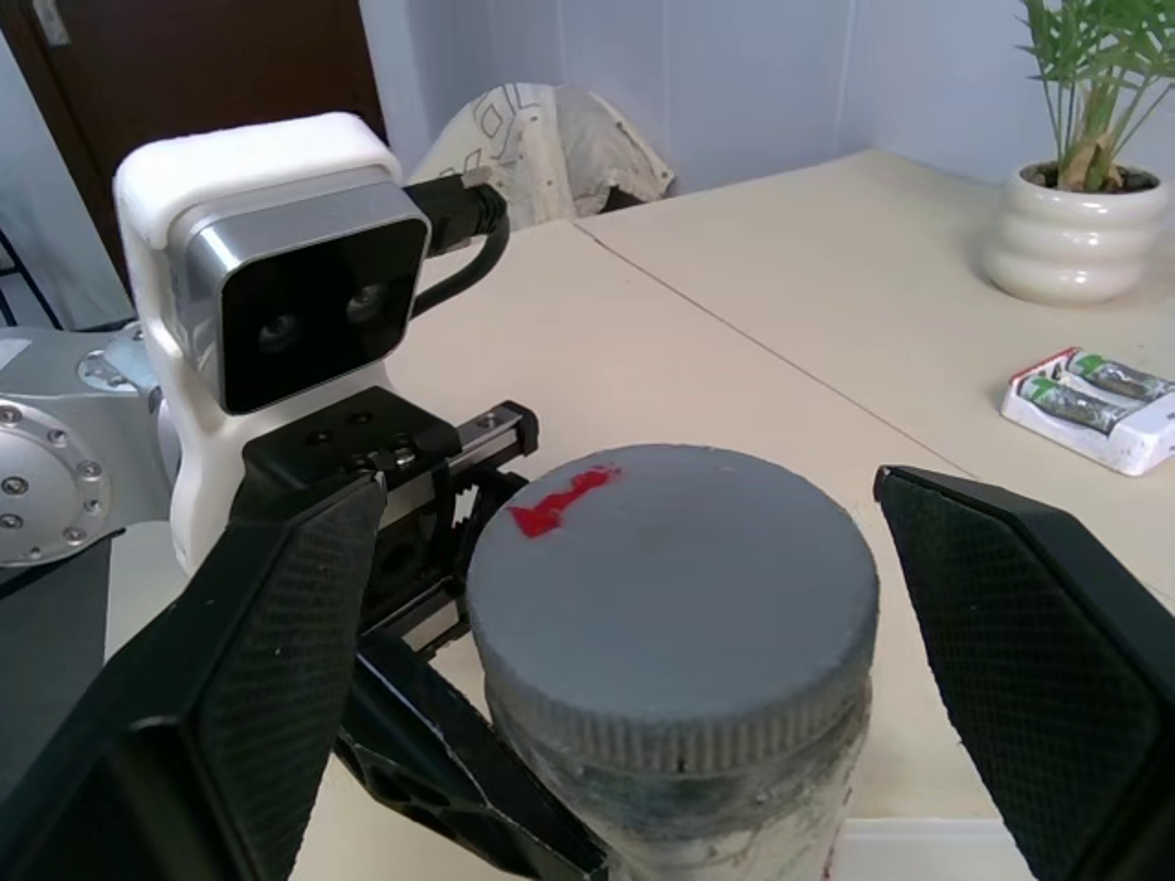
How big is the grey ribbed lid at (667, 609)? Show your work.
Actual size ≈ 4.7 cm
Endpoints: (470, 609), (876, 609)
Apparent size = 876 − 470 = 406 px
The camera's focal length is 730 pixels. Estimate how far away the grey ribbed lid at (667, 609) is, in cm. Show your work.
Distance from the camera = focal length × actual size ÷ apparent size = 730 × 4.7 ÷ 406 = 8.5 cm
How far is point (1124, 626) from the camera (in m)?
0.061
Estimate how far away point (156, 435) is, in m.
0.195
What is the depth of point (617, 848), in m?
0.087
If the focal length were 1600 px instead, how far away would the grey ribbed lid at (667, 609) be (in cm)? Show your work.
Distance from the camera = focal length × actual size ÷ apparent size = 1600 × 4.7 ÷ 406 = 18.5 cm
